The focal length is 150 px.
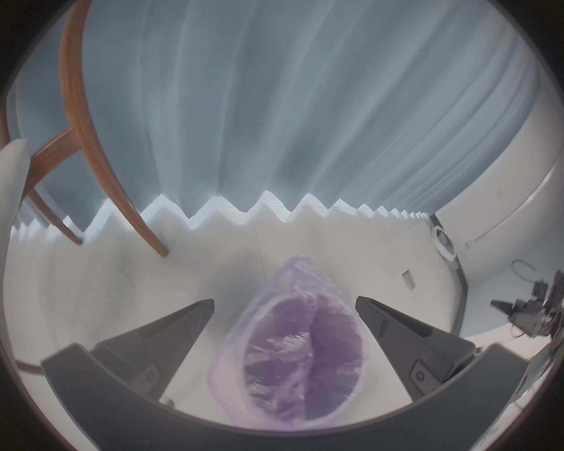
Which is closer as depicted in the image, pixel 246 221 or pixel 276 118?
pixel 276 118

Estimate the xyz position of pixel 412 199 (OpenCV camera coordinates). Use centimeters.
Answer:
(95.5, -19.4, 88.9)

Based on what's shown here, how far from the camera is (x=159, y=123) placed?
0.212 m

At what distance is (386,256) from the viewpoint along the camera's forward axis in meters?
0.734

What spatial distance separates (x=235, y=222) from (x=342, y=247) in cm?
46.7

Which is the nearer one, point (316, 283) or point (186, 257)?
point (316, 283)

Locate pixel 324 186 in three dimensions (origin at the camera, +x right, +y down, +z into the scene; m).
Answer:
(0.186, -0.171, 0.638)

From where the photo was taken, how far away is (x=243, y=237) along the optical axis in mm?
511

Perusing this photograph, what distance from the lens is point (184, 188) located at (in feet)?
1.120

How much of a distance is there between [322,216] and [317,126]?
0.430m

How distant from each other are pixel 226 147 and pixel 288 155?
0.631ft

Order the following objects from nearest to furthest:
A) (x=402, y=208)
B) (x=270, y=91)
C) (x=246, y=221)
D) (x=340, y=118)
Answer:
(x=270, y=91) → (x=340, y=118) → (x=246, y=221) → (x=402, y=208)

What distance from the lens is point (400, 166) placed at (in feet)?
1.799

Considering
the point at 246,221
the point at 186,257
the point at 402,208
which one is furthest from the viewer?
the point at 402,208

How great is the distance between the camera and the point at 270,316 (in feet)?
0.649

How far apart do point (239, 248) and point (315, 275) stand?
0.299 metres

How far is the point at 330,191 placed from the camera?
2.087ft

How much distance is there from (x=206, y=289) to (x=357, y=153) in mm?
657

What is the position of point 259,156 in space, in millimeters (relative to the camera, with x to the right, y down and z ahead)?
(-53, -164, 341)

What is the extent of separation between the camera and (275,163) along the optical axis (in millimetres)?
437

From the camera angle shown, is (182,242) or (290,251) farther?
(290,251)

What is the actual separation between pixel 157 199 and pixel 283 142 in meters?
0.468

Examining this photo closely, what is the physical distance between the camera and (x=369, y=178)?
59.4 centimetres
